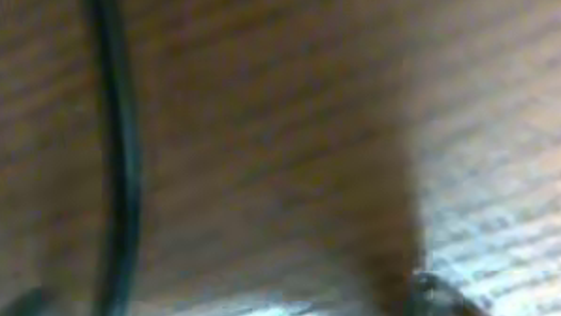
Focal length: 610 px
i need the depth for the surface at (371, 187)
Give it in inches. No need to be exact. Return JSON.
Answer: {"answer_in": 4}
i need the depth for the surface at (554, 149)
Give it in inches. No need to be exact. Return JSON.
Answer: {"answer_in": 4}
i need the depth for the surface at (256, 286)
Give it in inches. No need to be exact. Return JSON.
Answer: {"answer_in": 4}
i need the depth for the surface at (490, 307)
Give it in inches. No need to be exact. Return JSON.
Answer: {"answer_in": 4}
